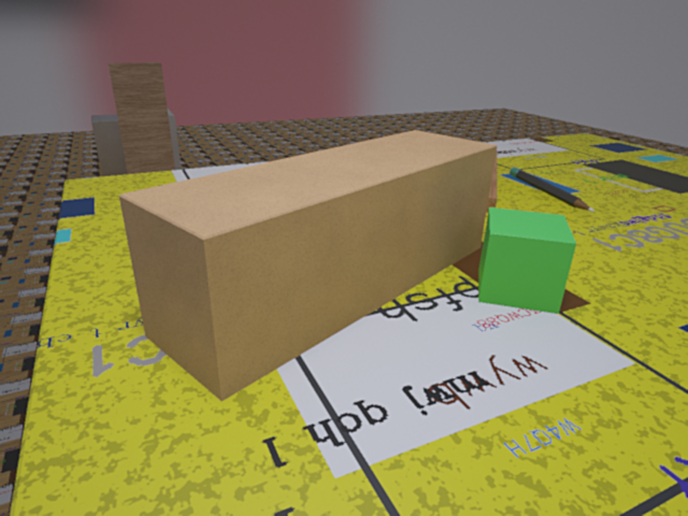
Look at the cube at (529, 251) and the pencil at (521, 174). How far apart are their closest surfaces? ~0.16 m
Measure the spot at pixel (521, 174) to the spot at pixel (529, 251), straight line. ~0.31 m
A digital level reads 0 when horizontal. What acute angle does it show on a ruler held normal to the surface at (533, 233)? ~88°
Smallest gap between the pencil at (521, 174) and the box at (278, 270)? ~0.15 m
